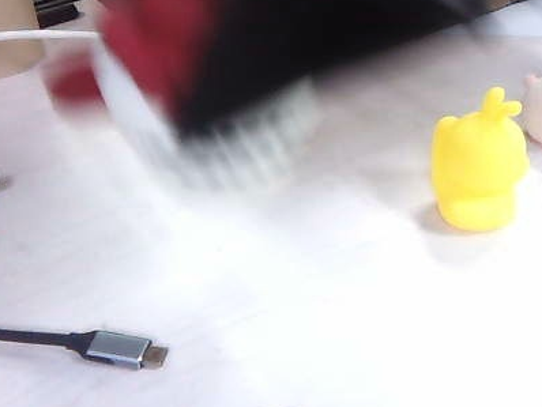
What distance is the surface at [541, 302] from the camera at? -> 0.24 m.
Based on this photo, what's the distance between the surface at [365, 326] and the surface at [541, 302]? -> 0.07 m.
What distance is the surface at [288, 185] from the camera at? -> 0.31 m.
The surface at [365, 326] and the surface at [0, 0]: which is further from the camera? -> The surface at [0, 0].
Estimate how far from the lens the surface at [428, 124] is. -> 0.34 m.
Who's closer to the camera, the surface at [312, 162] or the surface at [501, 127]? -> The surface at [501, 127].
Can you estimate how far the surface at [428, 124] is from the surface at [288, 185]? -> 0.09 m.
